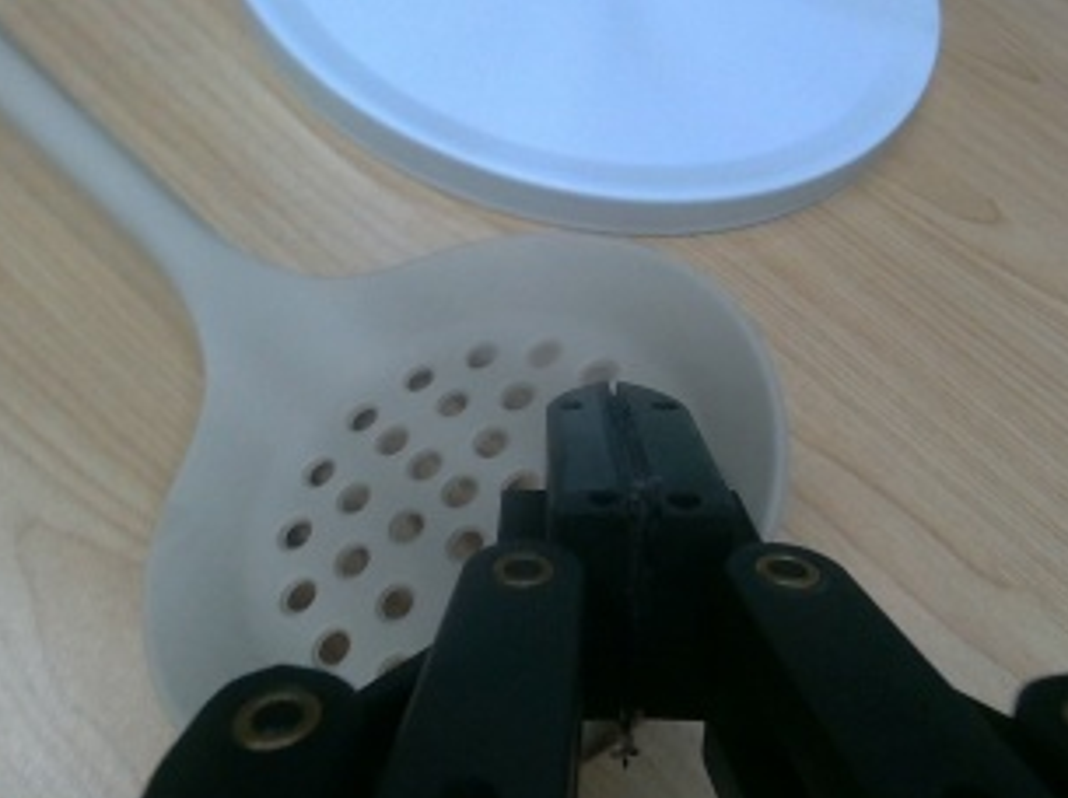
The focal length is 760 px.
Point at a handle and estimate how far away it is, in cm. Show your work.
Location: (173, 243)
Edge pixels: (44, 149), (83, 109)
Span in pixels = √((83 − 44)² + (149 − 109)²) = 56 px
Physical span ≈ 1.3 cm
Distance from the camera = focal length × physical span ÷ span in pixels = 760 × 1.3 ÷ 56 = 17.6 cm
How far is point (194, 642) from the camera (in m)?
0.115
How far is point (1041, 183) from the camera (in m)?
0.217
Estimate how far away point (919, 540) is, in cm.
16.3
